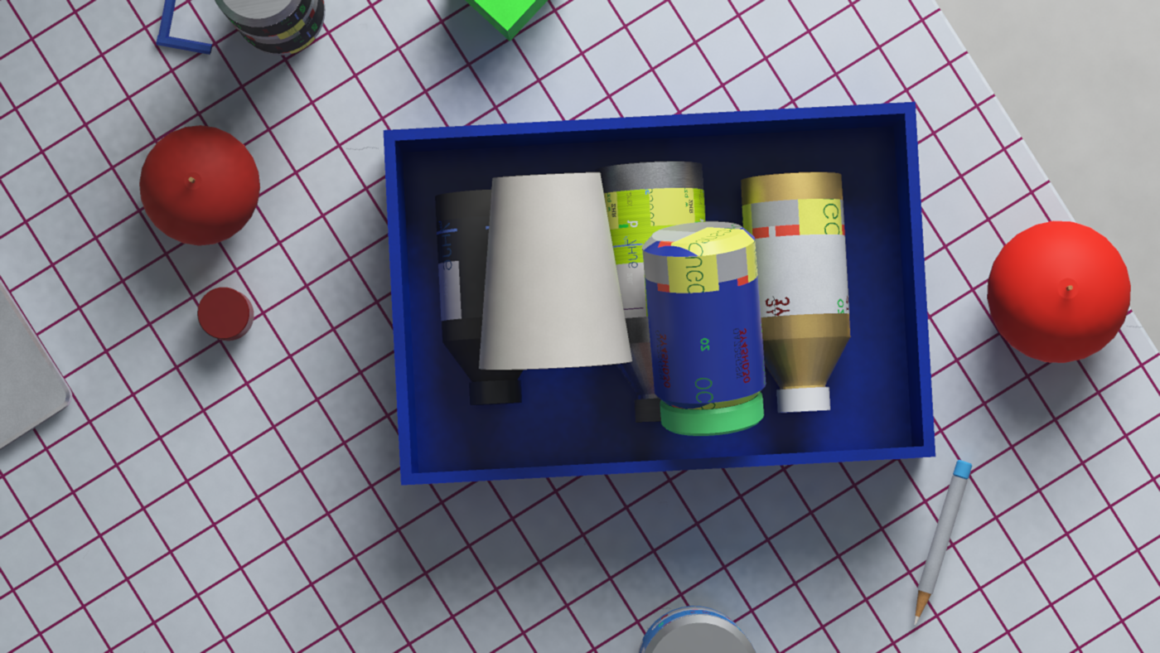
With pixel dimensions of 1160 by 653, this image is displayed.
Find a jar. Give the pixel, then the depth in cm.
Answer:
[705,327], 180.9 cm

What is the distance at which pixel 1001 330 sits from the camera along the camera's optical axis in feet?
6.20

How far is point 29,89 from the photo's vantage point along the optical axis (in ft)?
6.37

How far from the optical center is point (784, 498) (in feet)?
6.33

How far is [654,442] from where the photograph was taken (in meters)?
1.93

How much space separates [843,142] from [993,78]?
29.52 inches

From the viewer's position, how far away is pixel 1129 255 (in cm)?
265.1

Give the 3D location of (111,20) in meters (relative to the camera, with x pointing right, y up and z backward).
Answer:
(-0.275, 0.180, -1.944)

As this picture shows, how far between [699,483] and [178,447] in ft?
1.00

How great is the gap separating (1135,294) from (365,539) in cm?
93.0

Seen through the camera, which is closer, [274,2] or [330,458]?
[274,2]

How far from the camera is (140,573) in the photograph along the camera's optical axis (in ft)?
6.33

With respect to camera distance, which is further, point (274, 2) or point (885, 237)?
point (885, 237)

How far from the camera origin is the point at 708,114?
1864mm

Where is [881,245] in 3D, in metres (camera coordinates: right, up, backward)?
(0.176, 0.047, -1.932)

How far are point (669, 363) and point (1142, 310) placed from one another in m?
0.92

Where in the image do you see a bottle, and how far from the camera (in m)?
(799, 281), 1.874 m

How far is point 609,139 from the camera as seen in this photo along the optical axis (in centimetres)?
192.5
